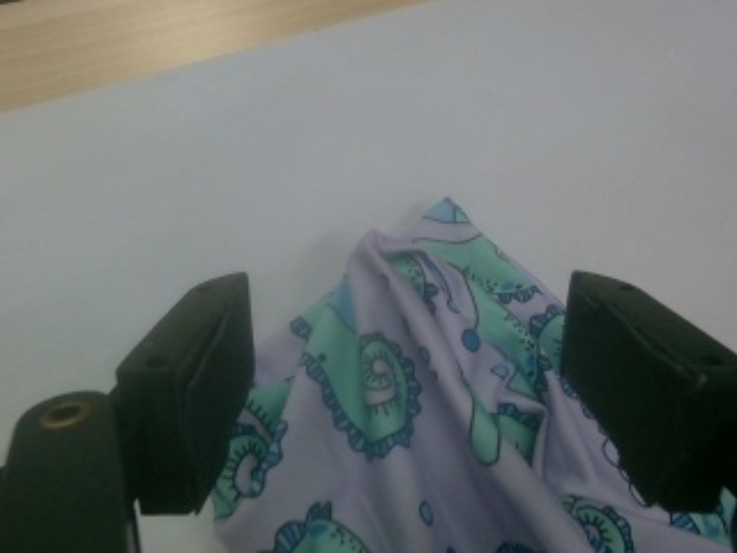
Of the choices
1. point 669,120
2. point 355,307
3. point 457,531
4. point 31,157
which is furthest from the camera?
point 669,120

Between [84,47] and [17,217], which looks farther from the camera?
[84,47]

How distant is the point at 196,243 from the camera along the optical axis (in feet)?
0.673

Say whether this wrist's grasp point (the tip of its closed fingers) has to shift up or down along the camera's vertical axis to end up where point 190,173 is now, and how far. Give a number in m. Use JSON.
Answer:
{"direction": "up", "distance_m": 0.053}

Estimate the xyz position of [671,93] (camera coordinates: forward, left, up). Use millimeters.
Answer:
(309, -187, 113)

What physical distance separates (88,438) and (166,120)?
20.2cm

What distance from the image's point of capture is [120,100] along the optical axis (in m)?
0.231

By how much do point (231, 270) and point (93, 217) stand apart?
61 millimetres

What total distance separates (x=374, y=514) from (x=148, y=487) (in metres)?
0.106

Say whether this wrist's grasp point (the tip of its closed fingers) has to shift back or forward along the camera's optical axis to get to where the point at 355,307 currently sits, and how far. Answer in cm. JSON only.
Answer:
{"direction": "forward", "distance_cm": 7.0}

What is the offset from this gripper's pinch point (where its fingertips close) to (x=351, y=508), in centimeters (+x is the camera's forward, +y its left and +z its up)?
(4.5, 1.3, -6.6)

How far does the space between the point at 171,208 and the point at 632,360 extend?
18.5cm

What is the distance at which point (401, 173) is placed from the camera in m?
0.241

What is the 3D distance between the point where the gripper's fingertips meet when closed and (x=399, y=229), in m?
0.116

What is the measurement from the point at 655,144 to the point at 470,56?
0.116m

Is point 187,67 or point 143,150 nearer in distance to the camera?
point 143,150

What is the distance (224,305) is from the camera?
8.8 cm

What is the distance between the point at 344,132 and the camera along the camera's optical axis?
247mm

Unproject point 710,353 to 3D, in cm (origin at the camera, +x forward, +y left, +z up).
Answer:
(7.1, -4.9, -1.1)

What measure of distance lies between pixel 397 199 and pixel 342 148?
38mm

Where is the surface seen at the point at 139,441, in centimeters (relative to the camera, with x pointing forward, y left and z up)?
(6.8, 3.2, -2.3)

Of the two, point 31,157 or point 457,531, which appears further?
point 31,157

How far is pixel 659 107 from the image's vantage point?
0.301 m

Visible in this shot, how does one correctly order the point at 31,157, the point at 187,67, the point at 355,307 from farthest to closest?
the point at 187,67
the point at 31,157
the point at 355,307

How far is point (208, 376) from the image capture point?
7.7 cm

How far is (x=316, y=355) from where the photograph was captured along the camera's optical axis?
0.176 metres

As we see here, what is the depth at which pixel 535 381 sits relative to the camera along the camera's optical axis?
184 millimetres
